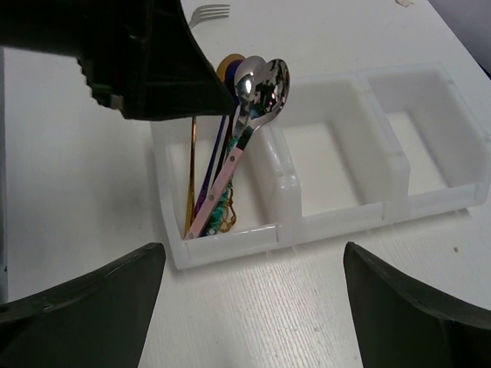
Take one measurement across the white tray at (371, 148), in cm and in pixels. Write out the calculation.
Real span ≈ 18.5 cm
Edge pixels: (305, 77), (340, 234)
Apparent span = √((340 - 305)² + (234 - 77)²) = 161 px
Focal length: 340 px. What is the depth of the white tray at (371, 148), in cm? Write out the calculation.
Distance from the camera = focal length × real span / apparent span = 340 × 18.5 / 161 = 39.1 cm
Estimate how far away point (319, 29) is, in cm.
55.5
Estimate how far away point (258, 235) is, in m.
0.346
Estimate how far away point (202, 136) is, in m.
0.426
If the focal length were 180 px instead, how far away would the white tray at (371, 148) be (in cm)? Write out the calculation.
Distance from the camera = focal length × real span / apparent span = 180 × 18.5 / 161 = 20.7 cm
